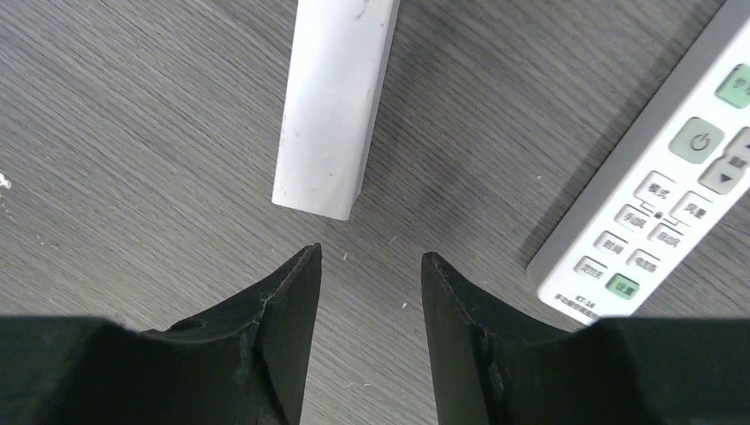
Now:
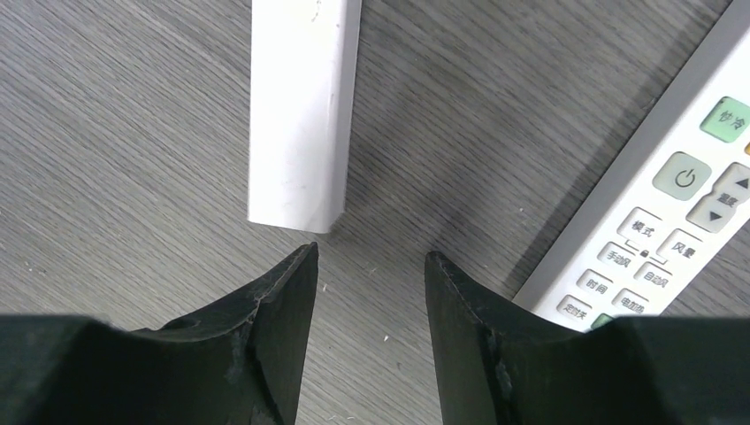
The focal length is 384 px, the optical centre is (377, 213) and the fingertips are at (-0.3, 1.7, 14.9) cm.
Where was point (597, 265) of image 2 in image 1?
[613, 227]
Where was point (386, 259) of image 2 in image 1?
[407, 227]
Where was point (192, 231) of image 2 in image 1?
[212, 201]
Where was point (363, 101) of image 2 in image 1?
[389, 70]
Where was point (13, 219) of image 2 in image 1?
[25, 191]
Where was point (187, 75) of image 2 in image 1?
[211, 43]
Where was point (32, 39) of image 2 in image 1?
[48, 4]
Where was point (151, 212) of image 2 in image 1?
[170, 182]
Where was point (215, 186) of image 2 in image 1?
[237, 156]
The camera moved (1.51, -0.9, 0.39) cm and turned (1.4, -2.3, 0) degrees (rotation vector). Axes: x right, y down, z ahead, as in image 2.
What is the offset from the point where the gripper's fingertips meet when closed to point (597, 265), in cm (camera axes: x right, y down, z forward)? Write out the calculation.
In image 1: (613, 227)
Lens distortion: small
With the camera's turn undone = (613, 227) rotated by (-1.4, 2.3, 0) degrees = (635, 237)
Shift in x = 635 - 597 = 38 px
Pixels from centre = 635 - 377 = 258 px
Depth = (focal length * move right - pixels from centre * move ahead) / shift = (384 * 1.51 - 258 * 0.39) / 38 = (579.84 - 100.62) / 38 = 479.22 / 38 = 12.6 cm
Right of the camera = (x - centre x) * depth / focal length = (597 - 377) * 12.6 / 384 = 7.2 cm
Down from the camera = (y - centre y) * depth / focal length = (265 - 213) * 12.6 / 384 = 1.7 cm
Offset = (right, down, depth) - fingertips = (7.2, 1.7, 12.6) - (-0.3, 1.7, 14.9) = (7.5, 0.0, -2.3) cm
If I closed now, would that point be between the fingertips? no
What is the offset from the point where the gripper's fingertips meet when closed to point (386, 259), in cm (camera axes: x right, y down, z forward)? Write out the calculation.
In image 1: (407, 227)
Lens distortion: small
With the camera's turn undone = (407, 227) rotated by (-1.4, 2.3, 0) degrees = (423, 236)
Shift in x = 423 - 386 = 37 px
Pixels from centre = 423 - 377 = 46 px
Depth = (focal length * move right - pixels from centre * move ahead) / shift = (384 * 1.51 - 46 * 0.39) / 37 = (579.84 - 17.94) / 37 = 561.9 / 37 = 15.2 cm
Right of the camera = (x - centre x) * depth / focal length = (386 - 377) * 15.2 / 384 = 0.4 cm
Down from the camera = (y - centre y) * depth / focal length = (259 - 213) * 15.2 / 384 = 1.8 cm
Offset = (right, down, depth) - fingertips = (0.4, 1.8, 15.2) - (-0.3, 1.7, 14.9) = (0.7, 0.1, 0.3) cm
If I closed now, would that point be between the fingertips? yes
